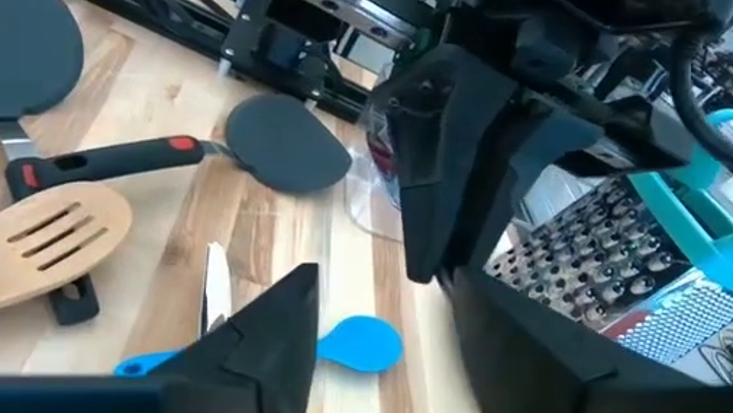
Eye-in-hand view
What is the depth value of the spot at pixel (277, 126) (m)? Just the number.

0.469

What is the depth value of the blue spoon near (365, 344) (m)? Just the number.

0.349

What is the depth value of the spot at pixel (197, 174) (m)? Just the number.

0.395

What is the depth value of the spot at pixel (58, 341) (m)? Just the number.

0.252

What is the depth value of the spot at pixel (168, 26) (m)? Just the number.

0.507

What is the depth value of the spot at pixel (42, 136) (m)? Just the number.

0.337

